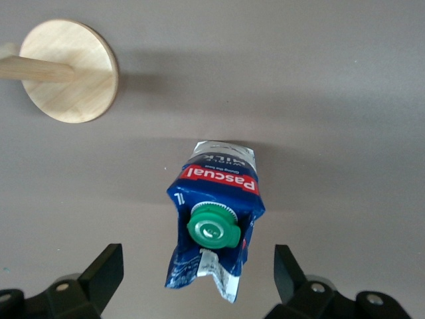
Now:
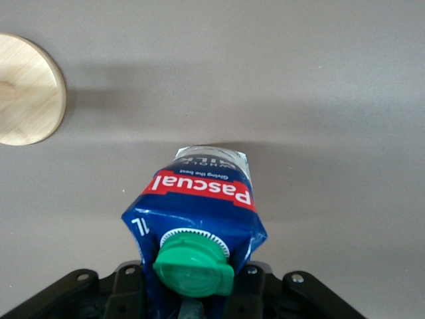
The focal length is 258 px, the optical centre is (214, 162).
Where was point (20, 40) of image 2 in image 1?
[81, 27]
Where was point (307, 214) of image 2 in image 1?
[332, 197]
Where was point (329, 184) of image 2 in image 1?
[354, 170]
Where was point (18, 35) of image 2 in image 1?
[78, 22]
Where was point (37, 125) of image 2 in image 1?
[91, 105]
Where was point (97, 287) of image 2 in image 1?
on the gripper
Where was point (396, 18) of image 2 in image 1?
out of view
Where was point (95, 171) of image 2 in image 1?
[140, 149]
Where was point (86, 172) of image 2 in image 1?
[132, 150]
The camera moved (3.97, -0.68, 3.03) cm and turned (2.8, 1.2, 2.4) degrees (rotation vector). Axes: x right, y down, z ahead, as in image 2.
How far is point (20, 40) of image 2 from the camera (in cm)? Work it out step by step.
Match in image 1: (81, 27)
Lens distortion: small
With the camera's turn undone = (81, 27) rotated by (-2.8, -1.2, -2.4) degrees = (72, 47)
Shift in x = 72 - 20 = 52 px
Pixels from centre = 72 - 214 = -142 px
Depth = (focal length × move right - pixels from centre × move ahead) / shift = (258 × 3.97 - (-142) × 3.03) / 52 = (1024.26 - (-430.26)) / 52 = 1454.52 / 52 = 28.0 cm
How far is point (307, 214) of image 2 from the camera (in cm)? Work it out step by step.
Match in image 1: (332, 197)
Lens distortion: small
With the camera's turn undone = (332, 197) rotated by (-2.8, -1.2, -2.4) degrees = (328, 205)
Shift in x = 328 - 307 = 21 px
Pixels from centre = 328 - 214 = 114 px
Depth = (focal length × move right - pixels from centre × move ahead) / shift = (258 × 3.97 - 114 × 3.03) / 21 = (1024.26 - 345.42) / 21 = 678.84 / 21 = 32.3 cm
